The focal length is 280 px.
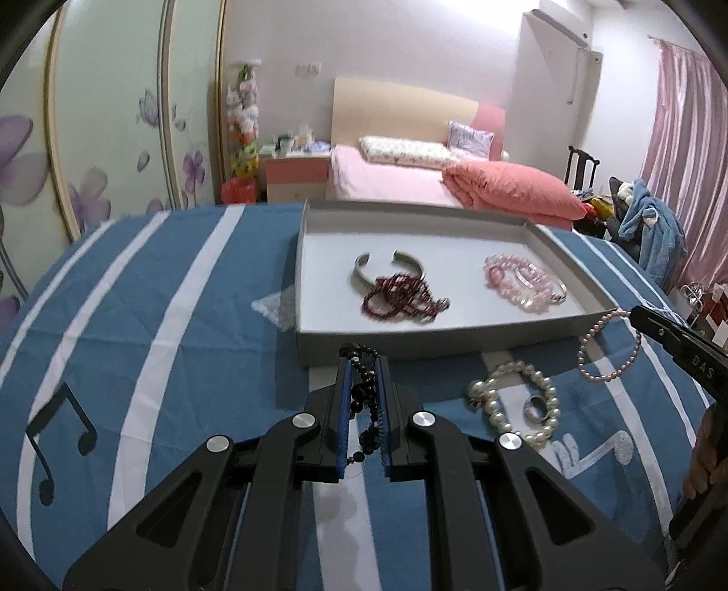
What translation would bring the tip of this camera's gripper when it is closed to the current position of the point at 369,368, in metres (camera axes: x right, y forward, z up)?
(0.003, 0.001, 0.000)

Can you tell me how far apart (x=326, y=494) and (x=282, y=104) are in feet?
7.58

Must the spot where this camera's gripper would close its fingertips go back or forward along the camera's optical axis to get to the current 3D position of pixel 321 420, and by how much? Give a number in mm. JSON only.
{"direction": "back", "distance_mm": 49}

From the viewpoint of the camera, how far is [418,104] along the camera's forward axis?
1.80m

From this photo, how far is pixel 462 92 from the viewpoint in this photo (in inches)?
70.92

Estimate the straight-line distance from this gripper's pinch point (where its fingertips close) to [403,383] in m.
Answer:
0.06

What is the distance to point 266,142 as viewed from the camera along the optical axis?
1888mm

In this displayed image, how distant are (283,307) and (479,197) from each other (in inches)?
48.54

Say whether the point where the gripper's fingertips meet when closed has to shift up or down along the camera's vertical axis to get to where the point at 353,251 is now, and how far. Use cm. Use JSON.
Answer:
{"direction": "up", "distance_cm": 8.1}

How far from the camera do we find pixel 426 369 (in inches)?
7.57

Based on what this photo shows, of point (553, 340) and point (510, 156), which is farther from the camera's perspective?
point (510, 156)

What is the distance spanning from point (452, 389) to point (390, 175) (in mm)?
1554

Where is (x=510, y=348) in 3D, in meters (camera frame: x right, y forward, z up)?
(0.124, 0.210, -0.044)

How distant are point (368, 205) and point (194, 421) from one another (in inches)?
11.45

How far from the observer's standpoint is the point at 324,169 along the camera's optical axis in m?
1.79

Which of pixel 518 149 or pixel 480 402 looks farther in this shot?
pixel 518 149

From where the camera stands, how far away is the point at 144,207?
964 millimetres

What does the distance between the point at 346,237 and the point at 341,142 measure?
1.96 metres

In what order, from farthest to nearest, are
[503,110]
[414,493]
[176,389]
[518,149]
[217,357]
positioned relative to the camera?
[518,149] > [503,110] > [217,357] > [176,389] > [414,493]

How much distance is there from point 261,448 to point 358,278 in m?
0.20

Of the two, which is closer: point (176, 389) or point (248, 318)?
point (176, 389)

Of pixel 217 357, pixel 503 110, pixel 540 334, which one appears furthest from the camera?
pixel 503 110

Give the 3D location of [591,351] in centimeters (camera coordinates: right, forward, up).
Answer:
(23.6, 21.4, -5.8)

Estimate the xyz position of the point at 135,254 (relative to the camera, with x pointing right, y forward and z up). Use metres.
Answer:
(-0.286, 0.265, 0.052)

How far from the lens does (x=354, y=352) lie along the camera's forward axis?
13.2cm

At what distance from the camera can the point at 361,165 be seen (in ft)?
5.35

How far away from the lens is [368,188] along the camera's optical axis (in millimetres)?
1321
